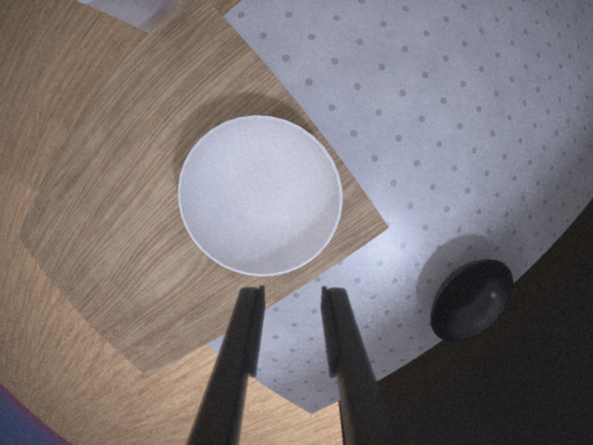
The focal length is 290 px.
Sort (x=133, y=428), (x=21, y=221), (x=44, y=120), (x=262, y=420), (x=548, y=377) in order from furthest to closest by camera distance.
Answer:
(x=133, y=428) → (x=262, y=420) → (x=21, y=221) → (x=44, y=120) → (x=548, y=377)

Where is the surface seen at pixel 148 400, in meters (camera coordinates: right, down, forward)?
(-0.988, 1.187, 1.499)

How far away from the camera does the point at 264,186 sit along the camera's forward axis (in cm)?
33.5

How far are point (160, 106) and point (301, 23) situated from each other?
193 millimetres

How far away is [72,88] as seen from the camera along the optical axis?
0.859 m

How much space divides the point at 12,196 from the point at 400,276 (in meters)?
1.819

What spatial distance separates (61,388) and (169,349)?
2472 mm

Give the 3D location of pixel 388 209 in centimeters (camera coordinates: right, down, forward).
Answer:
(11.6, -1.6, 34.9)

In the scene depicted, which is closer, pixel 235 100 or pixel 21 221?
pixel 235 100

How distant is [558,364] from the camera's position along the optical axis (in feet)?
0.991

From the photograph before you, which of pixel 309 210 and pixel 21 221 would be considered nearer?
pixel 309 210

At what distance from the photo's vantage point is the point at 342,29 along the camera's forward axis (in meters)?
0.275

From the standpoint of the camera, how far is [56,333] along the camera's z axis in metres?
1.342

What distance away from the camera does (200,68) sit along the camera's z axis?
11.42 inches

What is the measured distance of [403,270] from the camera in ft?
1.243

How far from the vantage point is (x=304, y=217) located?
1.116 ft

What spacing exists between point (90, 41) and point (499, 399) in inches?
64.76
